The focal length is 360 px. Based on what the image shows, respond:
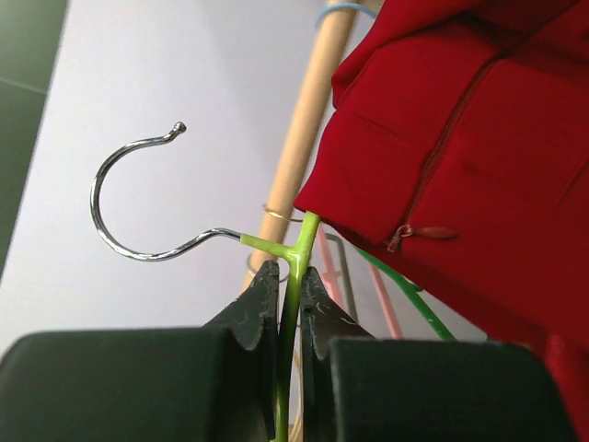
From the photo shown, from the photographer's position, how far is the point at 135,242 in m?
0.61

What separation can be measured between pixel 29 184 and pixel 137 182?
0.17 metres

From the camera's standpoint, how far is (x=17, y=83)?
23.06 inches

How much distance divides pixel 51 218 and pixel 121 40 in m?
0.32

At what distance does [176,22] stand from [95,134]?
0.23 m

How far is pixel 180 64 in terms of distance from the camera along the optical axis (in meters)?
0.61

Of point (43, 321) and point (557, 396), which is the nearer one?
point (557, 396)

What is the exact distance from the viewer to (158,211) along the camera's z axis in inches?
24.30

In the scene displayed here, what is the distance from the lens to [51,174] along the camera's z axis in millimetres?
585

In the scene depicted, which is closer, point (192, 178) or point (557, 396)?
point (557, 396)

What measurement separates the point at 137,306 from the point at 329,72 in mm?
515

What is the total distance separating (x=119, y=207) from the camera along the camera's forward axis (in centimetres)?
60.5

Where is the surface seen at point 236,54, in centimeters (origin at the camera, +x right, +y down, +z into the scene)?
(-10.3, -29.5, 62.2)

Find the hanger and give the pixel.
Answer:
(303, 236)

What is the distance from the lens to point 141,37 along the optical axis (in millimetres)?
595

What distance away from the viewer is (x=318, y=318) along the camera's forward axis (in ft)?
0.29

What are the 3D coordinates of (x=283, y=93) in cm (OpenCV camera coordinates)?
(-2.1, -23.3, 63.9)

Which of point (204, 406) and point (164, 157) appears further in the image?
point (164, 157)
